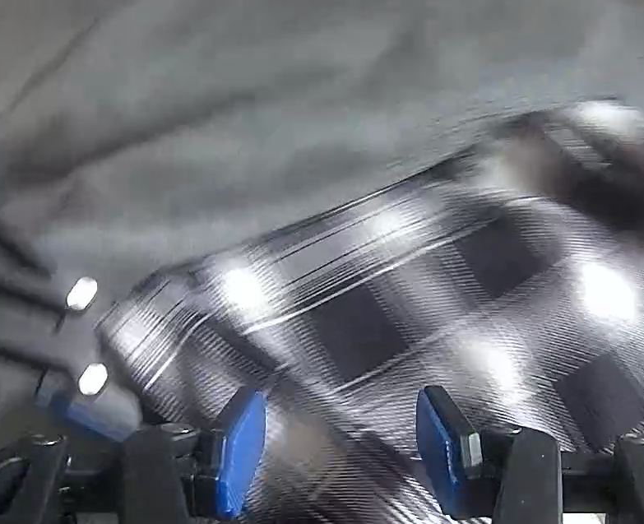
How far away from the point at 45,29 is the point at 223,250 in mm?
252

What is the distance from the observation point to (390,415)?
0.179 metres

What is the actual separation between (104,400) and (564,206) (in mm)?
172

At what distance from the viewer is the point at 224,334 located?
7.91 inches

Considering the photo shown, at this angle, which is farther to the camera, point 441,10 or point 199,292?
point 441,10

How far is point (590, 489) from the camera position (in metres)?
0.083

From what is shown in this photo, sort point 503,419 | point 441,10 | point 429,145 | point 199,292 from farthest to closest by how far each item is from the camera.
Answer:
point 441,10 → point 429,145 → point 199,292 → point 503,419

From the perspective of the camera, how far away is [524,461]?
8.5 cm

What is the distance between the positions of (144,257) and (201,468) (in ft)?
0.511

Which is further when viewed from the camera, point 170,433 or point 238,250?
point 238,250

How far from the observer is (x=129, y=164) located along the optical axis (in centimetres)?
26.8

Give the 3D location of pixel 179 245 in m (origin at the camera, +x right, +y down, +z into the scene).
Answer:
(-0.056, -0.006, 0.237)

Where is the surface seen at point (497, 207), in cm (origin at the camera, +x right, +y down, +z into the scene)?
(6.3, -2.0, 21.3)

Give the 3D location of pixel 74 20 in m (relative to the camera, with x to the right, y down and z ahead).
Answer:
(-0.164, -0.158, 0.357)

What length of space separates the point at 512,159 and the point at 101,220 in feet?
0.559

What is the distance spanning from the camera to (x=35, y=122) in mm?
298

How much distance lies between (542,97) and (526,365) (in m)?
0.139

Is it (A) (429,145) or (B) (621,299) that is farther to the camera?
(A) (429,145)

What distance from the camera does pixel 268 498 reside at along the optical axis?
0.544 feet

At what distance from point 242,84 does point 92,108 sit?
0.265ft

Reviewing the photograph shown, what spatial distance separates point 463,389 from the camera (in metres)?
0.179

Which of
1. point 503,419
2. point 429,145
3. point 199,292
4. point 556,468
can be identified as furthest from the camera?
point 429,145

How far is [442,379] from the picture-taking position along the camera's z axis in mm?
182
